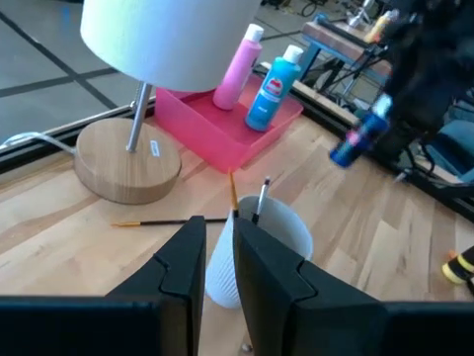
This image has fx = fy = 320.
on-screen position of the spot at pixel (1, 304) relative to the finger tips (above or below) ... Below
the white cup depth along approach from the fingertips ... 20 cm
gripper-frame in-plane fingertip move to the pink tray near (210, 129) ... 2 cm right, then 4 cm down
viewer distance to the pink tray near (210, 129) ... 48 cm
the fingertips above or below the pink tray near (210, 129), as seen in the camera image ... Below
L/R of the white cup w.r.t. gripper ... Right
